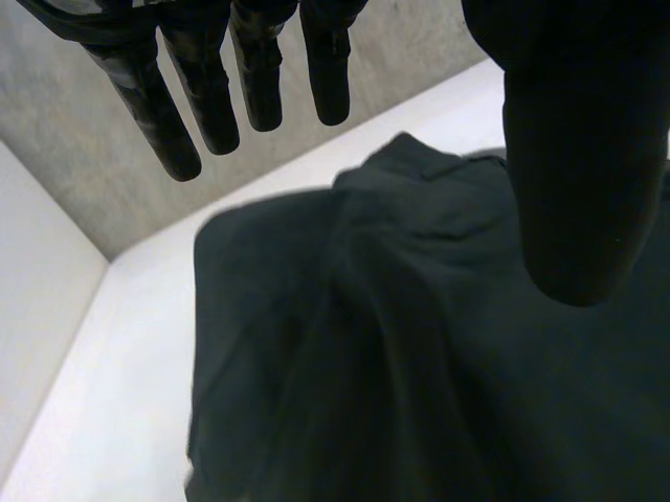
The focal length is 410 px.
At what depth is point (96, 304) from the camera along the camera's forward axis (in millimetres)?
611

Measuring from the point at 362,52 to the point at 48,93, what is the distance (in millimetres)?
508

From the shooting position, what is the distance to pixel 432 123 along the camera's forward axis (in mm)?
639

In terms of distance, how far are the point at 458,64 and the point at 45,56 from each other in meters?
0.68

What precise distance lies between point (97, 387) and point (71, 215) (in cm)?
39.2

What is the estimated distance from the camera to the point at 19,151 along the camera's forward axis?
0.65 metres

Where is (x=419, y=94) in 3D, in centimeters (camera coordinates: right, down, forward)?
(15.5, -29.9, 76.4)

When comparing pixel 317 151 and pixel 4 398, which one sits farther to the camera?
pixel 317 151

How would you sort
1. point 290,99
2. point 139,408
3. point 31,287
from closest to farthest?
point 139,408
point 31,287
point 290,99

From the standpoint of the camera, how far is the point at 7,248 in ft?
1.75

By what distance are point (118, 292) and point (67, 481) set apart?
0.31 meters

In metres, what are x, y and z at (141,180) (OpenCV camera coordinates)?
(-0.338, -0.129, 0.713)

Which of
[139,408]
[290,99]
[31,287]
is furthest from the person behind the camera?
[290,99]

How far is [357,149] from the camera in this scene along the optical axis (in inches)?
26.86

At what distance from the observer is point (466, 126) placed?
0.58 meters

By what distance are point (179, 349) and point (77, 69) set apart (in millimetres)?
485

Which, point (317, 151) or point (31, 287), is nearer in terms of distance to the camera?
point (31, 287)

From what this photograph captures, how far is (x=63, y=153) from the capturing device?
0.66 meters

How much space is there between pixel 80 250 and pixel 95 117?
218 mm

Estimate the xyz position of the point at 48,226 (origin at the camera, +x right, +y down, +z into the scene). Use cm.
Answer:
(-44.5, -4.4, 63.1)

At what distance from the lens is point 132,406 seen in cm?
39.2

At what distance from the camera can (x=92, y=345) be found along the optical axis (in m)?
0.52
